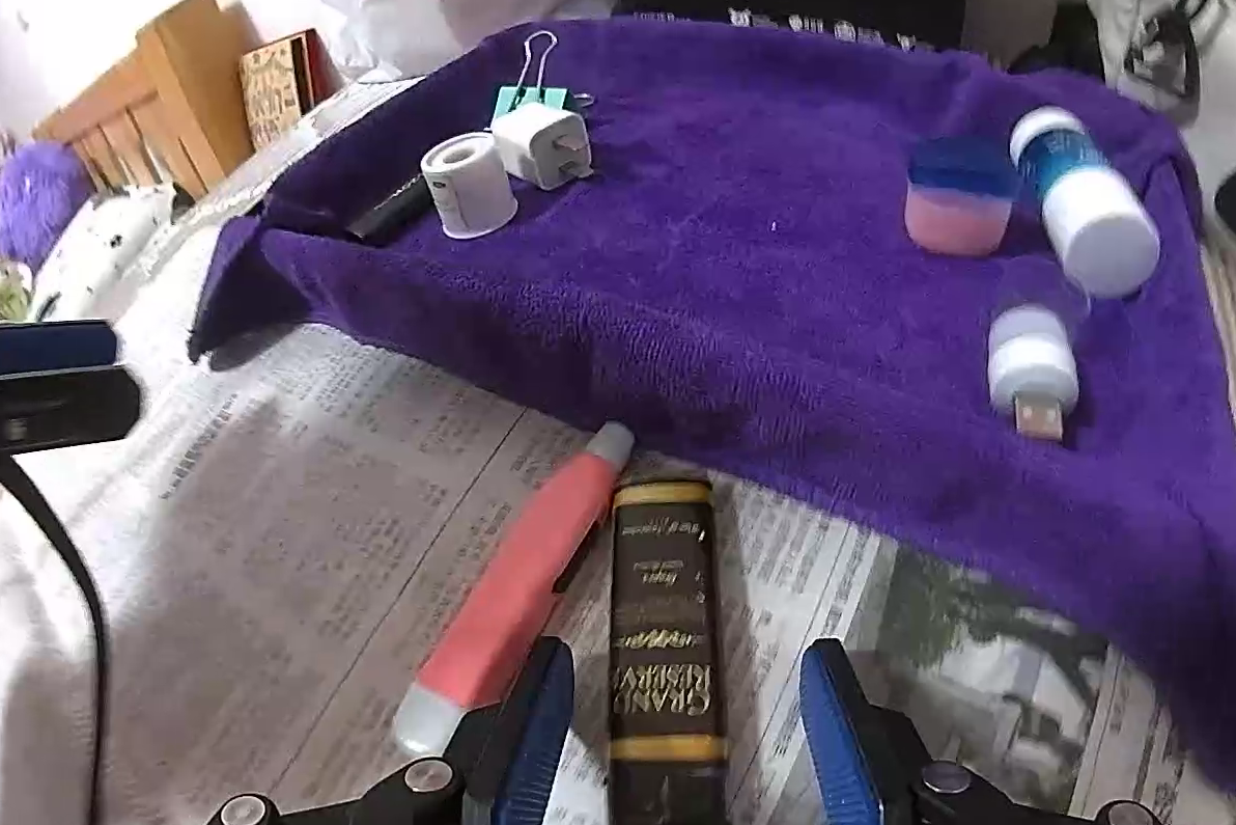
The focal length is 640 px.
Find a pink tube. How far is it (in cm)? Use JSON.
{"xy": [509, 592], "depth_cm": 12.9}
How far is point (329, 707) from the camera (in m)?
0.13
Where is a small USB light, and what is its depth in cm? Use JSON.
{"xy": [1033, 363], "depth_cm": 13.3}
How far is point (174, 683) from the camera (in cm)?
12.9
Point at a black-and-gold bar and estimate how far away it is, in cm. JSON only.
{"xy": [667, 664], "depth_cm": 12.0}
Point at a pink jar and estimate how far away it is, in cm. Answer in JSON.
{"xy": [960, 194], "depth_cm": 16.4}
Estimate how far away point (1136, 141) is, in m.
0.18
